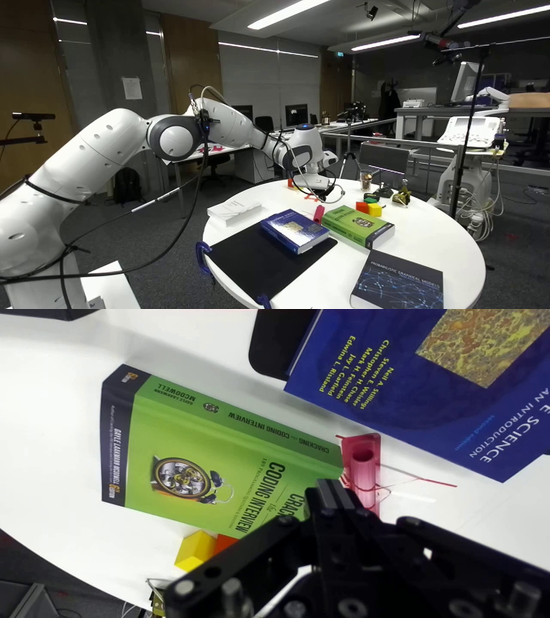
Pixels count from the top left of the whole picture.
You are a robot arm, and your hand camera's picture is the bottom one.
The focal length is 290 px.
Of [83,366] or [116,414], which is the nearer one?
[116,414]

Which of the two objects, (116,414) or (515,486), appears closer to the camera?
(116,414)

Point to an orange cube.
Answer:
(224, 542)

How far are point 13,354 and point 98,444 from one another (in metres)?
0.124

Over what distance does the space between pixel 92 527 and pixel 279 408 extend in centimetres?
39.8

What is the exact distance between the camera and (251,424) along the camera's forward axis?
1.024 ft

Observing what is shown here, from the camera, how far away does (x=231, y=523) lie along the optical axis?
1.280 feet

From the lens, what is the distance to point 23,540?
0.548m

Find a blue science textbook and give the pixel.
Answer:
(408, 403)

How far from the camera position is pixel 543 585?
0.282 ft

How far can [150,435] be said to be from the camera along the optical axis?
302 millimetres

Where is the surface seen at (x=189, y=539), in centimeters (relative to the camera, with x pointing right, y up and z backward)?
(-13.5, -12.7, -49.0)

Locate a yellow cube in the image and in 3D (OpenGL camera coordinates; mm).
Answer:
(195,550), at (-116, -136, -456)

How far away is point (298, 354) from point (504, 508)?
1.172 ft

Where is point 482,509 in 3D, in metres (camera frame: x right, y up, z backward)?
(0.291, -0.064, -0.403)

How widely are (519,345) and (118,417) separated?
0.350m

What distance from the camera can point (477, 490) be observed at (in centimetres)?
38.1

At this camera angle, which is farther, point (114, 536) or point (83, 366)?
point (114, 536)

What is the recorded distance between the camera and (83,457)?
0.393 metres

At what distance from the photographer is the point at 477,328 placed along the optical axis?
219 millimetres
